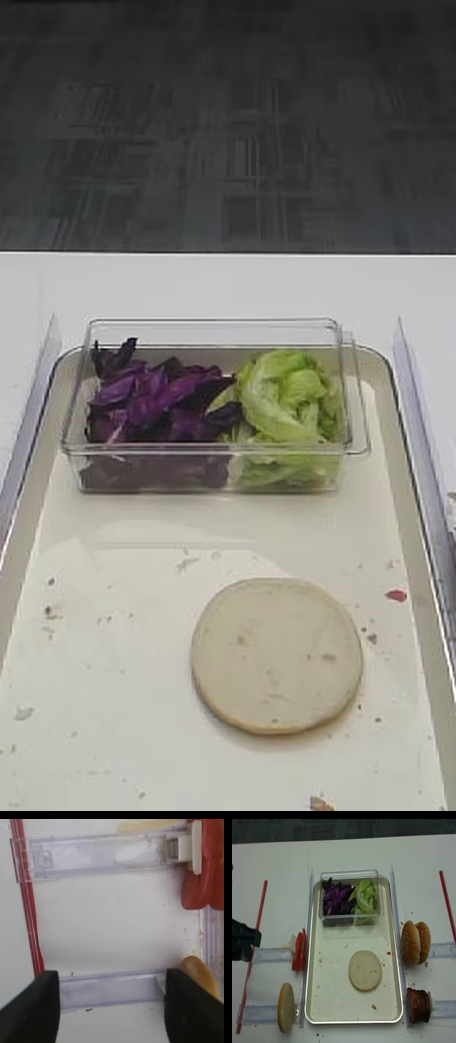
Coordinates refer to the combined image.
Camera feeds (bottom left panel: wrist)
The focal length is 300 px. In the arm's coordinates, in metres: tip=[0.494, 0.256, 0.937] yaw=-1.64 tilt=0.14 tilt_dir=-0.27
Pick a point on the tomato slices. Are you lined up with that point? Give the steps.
Tomato slices: at (215, 850)
Going straight down, the gripper lands at: (105, 909)
Offset right in the picture ≈ 0.081 m
Offset up in the picture ≈ 0.054 m
Picture right, in the arm's axes = (cos(yaw), sin(yaw)) = (cos(-1.64), sin(-1.64)) = (-0.069, -0.998)
Picture up, in the arm's axes = (-sin(yaw), cos(yaw)) = (0.998, -0.069)
Move = offset right × picture right + offset up × picture up = 0.081 × (-0.069, -0.998) + 0.054 × (0.998, -0.069) = (0.048, -0.085) m
New position = tip + move = (0.494, 0.256) + (0.048, -0.085) = (0.542, 0.171) m
Length of the move = √(0.048² + (-0.085)²) = 0.098 m
Lined up (within 0.02 m)? 0.098 ≥ 0.02, so no
